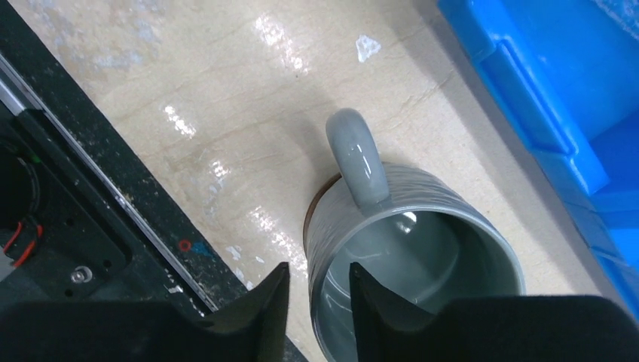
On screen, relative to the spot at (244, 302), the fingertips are higher.
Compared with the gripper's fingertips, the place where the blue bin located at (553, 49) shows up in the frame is higher.
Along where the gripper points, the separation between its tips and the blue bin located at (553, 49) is 139 millimetres.
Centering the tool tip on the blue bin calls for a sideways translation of 160 millimetres right.
